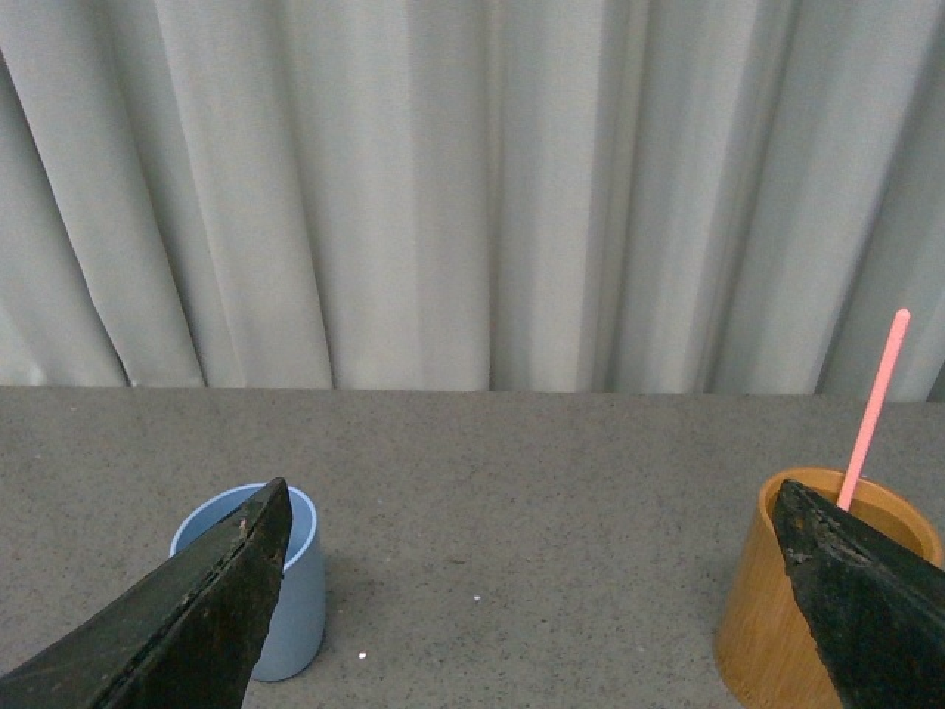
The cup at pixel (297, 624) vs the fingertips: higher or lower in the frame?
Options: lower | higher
lower
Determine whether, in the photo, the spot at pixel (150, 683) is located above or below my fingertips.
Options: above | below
below
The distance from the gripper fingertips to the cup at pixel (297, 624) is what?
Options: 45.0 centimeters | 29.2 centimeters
29.2 centimeters
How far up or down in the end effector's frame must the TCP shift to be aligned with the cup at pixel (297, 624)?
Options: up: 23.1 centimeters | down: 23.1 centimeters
down: 23.1 centimeters
